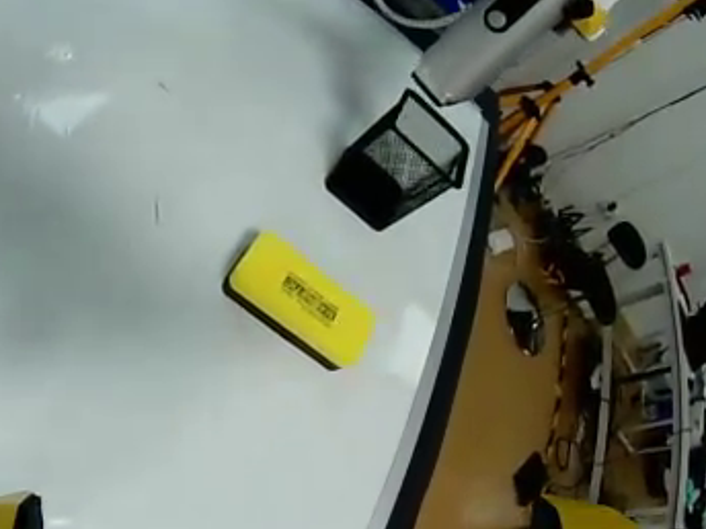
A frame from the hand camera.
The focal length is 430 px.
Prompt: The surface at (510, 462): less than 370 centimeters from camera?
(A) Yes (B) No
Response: A

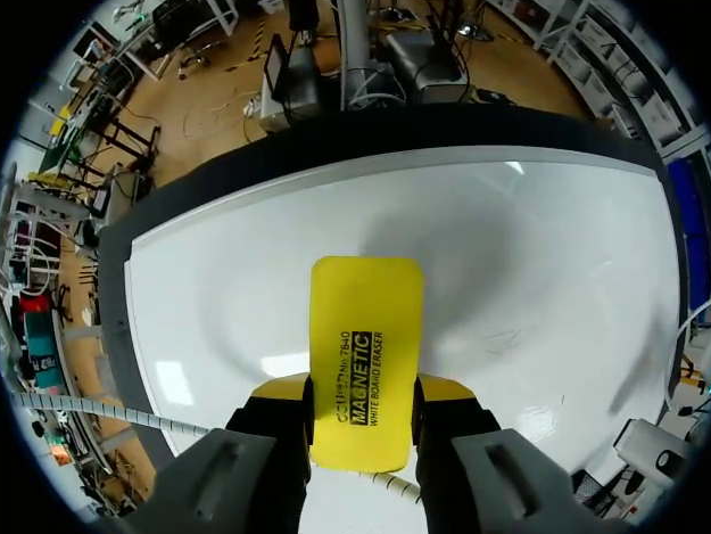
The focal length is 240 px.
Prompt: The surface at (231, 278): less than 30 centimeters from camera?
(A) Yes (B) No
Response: A

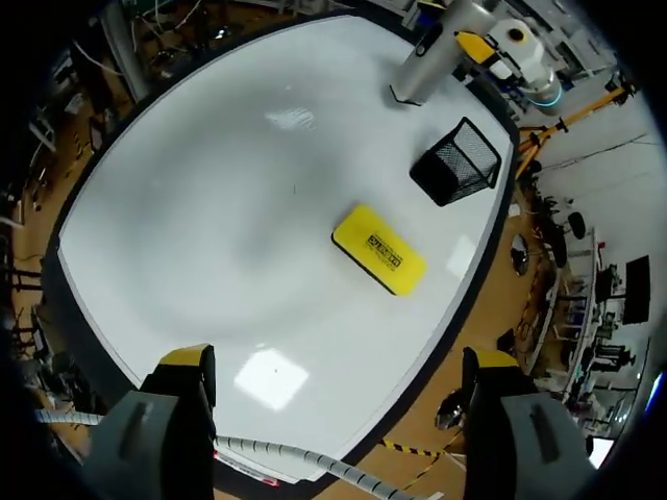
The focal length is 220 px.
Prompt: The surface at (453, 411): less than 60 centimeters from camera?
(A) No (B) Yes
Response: A

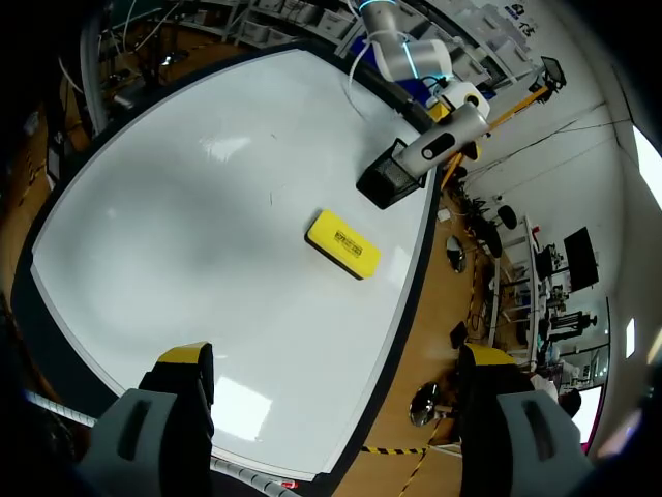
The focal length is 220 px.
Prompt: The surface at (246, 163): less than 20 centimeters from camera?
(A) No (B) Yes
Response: A

